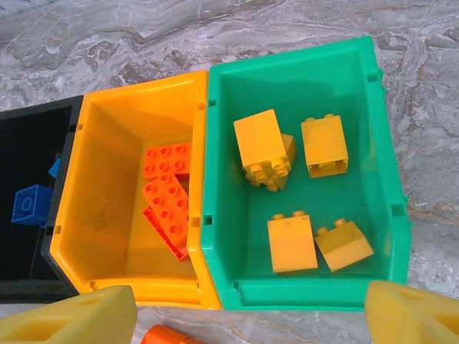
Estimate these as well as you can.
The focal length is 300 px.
If motion from the orange brick @ [164, 193]'s position to the yellow brick @ [325, 147]'s position continued one more equal step, would it end up to the left or right of the yellow brick @ [325, 147]?
1) right
2) left
1)
Which side of the yellow brick @ [325, 147], right or left in the image, would need padding to protect it from a sideways knock against the orange brick @ [164, 193]?
1) left
2) right
1)
Compared with panning right, does panning the camera left carry more or less chance of the orange bin @ [104, 243] blocking the middle of the view?
1) less
2) more
2)
To reach the orange bin @ [104, 243] from the image centre, should the gripper move towards or away from the image's right edge?
1) away from
2) towards
1)
